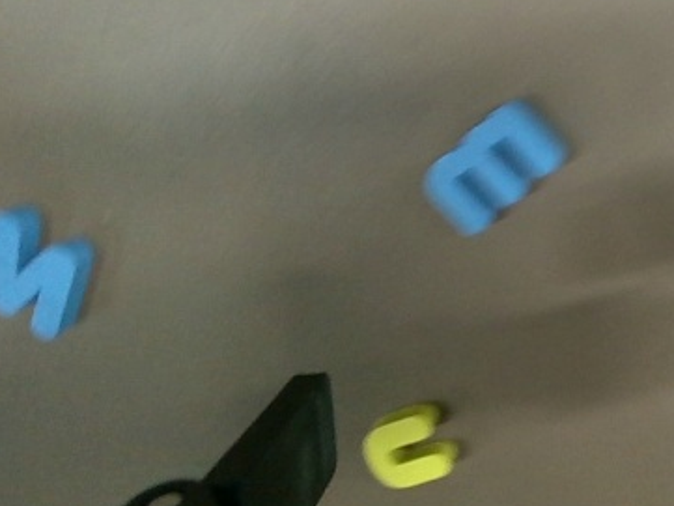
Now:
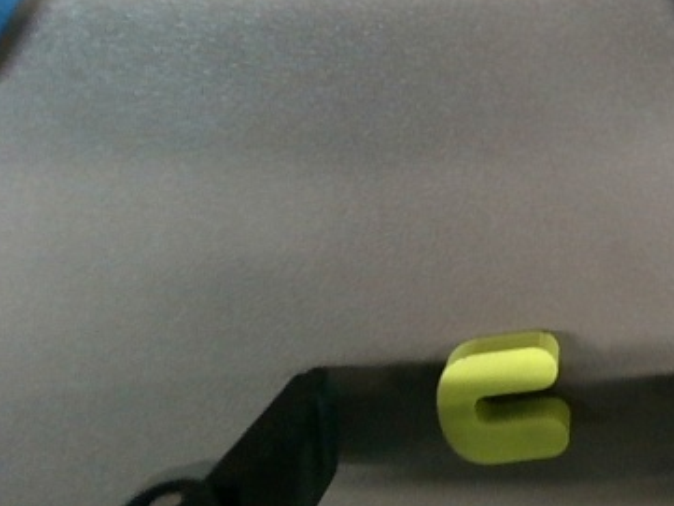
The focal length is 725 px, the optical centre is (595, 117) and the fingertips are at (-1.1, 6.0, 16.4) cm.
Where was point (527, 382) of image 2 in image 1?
[414, 437]
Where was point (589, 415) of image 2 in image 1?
[464, 447]
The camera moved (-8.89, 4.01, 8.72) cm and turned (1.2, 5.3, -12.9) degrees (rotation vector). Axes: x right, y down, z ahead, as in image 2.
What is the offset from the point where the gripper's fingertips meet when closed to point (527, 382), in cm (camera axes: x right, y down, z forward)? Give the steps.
Match in image 1: (414, 437)
Lens distortion: small
With the camera's turn undone = (414, 437) rotated by (-1.2, -5.3, 12.9) degrees = (267, 408)
Disparity in x = 267 - 527 = -260 px
Pixels from centre = 267 - 595 = -328 px
Depth = (focal length * move right - pixels from centre * move ahead) / disparity = (725 * (-8.89) - (-328) * 8.72) / (-260) = (-6445.25 - (-2860.16)) / (-260) = -3585.09 / (-260) = 13.8 cm
Right of the camera = (x - centre x) * depth / focal length = (527 - 595) * 13.8 / 725 = -1.3 cm
Down from the camera = (y - centre y) * depth / focal length = (382 - 117) * 13.8 / 725 = 5.0 cm
Offset = (right, down, depth) - fingertips = (-1.3, 5.0, 13.8) - (-1.1, 6.0, 16.4) = (-0.2, -1.0, -2.6) cm
Between the fingers? maybe
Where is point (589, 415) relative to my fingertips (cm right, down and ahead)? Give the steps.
Match in image 1: (464, 447)
Lens distortion: small
With the camera's turn undone = (464, 447) rotated by (-1.2, -5.3, 12.9) degrees = (317, 428)
Disparity in x = 317 - 589 = -272 px
Pixels from centre = 317 - 595 = -278 px
Depth = (focal length * move right - pixels from centre * move ahead) / disparity = (725 * (-8.89) - (-278) * 8.72) / (-272) = (-6445.25 - (-2424.16)) / (-272) = -4021.09 / (-272) = 14.8 cm
Right of the camera = (x - centre x) * depth / focal length = (589 - 595) * 14.8 / 725 = -0.1 cm
Down from the camera = (y - centre y) * depth / focal length = (415 - 117) * 14.8 / 725 = 6.1 cm
Offset = (right, down, depth) - fingertips = (-0.1, 6.1, 14.8) - (-1.1, 6.0, 16.4) = (1.0, 0.1, -1.6) cm
Between the fingers? yes
